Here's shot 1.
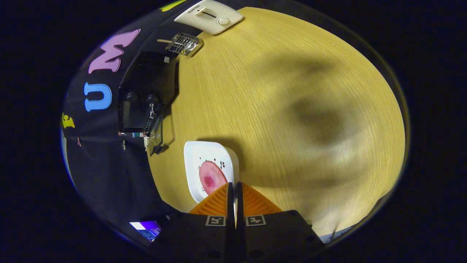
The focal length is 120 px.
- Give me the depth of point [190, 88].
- 28.2 cm.
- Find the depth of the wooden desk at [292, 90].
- 12.8 cm.
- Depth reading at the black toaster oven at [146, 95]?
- 25.4 cm.
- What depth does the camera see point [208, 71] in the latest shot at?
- 23.1 cm.
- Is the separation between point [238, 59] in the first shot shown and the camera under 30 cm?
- Yes.
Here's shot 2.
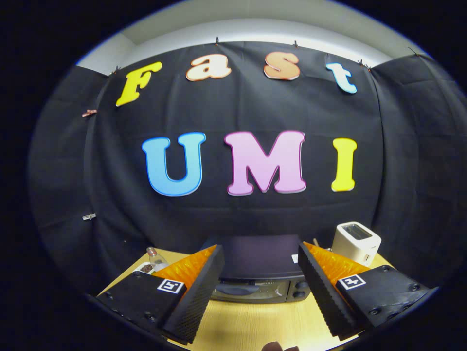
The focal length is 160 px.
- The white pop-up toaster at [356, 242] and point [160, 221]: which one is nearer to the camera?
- The white pop-up toaster at [356, 242].
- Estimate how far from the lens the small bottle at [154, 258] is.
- 39.2 cm.
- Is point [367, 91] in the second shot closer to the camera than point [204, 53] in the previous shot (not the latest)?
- No.
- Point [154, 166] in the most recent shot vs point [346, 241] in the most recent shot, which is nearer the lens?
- Point [346, 241] in the most recent shot.
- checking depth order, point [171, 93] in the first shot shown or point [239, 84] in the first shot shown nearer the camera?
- Point [239, 84] in the first shot shown.
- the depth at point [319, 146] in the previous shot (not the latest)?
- 10.9 cm.
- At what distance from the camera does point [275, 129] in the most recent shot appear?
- 65.1 cm.
